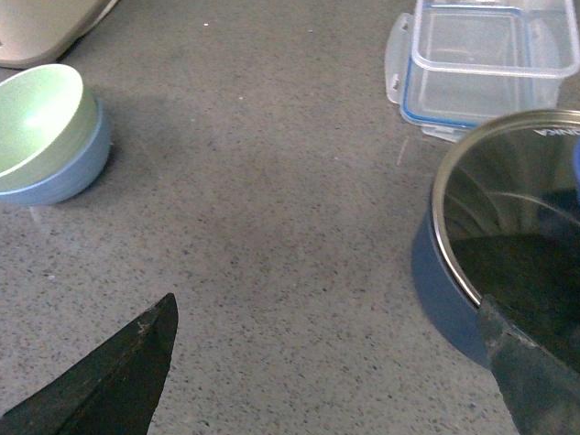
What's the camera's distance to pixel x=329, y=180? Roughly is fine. 34 cm
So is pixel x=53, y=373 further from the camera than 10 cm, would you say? Yes
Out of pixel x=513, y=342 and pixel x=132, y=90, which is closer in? Pixel x=513, y=342
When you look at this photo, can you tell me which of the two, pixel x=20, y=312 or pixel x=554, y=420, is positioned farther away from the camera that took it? Pixel x=20, y=312
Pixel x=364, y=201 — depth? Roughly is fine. 33 cm
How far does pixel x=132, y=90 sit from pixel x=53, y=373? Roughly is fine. 31 cm
